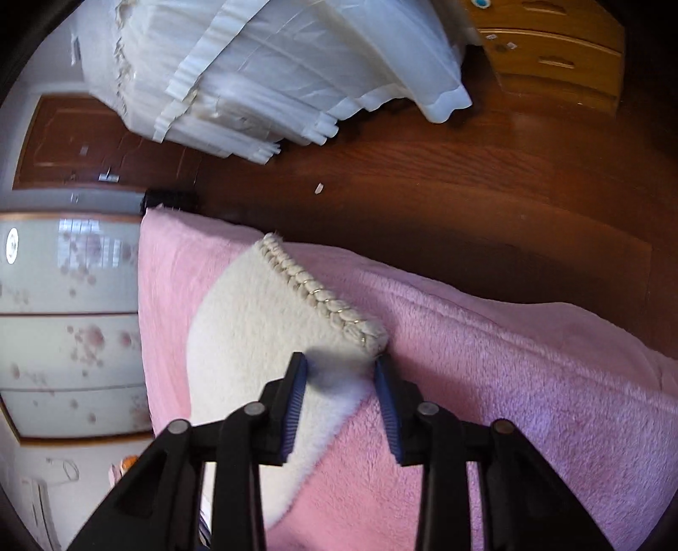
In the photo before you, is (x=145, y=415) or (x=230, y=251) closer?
(x=230, y=251)

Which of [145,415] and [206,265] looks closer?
[206,265]

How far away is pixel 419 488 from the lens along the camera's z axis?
8.5 centimetres

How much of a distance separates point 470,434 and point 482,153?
0.668m

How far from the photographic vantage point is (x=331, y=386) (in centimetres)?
11.8

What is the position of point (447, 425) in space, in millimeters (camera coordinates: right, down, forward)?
(36, 45, 74)

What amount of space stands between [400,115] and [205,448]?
0.883 m

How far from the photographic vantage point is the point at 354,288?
0.475 feet

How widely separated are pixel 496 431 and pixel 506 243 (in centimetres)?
55.4

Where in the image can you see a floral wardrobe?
(72, 317)

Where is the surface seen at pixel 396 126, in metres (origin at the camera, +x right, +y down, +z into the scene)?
(0.173, -0.510, 0.676)

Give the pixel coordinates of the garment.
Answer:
(262,322)

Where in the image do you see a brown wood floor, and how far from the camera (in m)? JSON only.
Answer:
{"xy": [466, 190], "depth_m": 0.551}

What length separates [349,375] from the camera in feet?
0.379

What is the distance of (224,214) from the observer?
4.849 feet

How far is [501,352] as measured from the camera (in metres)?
0.091

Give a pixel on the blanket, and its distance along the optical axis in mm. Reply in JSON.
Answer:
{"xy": [509, 381], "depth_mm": 84}

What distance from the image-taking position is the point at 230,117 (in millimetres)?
687

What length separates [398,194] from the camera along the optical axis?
681 mm

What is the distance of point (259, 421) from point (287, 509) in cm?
14.7

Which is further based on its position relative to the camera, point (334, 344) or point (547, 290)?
point (547, 290)
